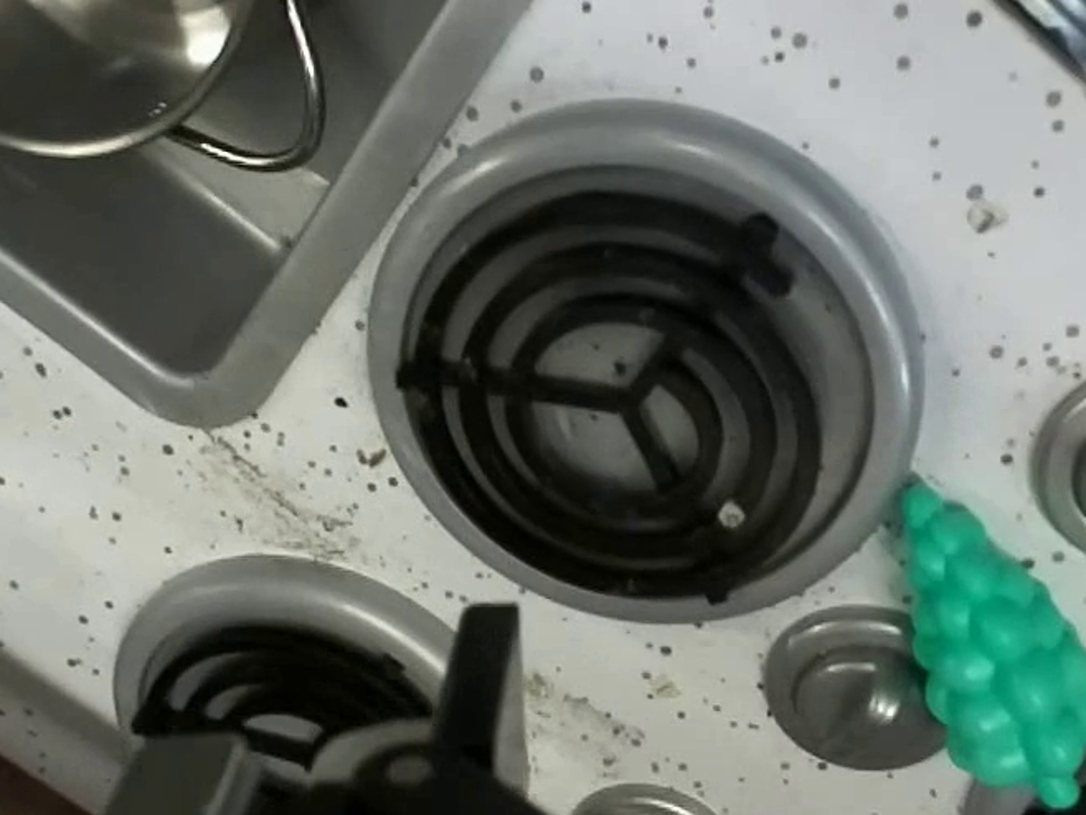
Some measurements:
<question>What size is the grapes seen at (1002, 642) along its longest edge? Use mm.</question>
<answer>84</answer>
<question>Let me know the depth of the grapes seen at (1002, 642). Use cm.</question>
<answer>27.1</answer>
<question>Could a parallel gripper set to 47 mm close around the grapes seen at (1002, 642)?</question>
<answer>Yes.</answer>
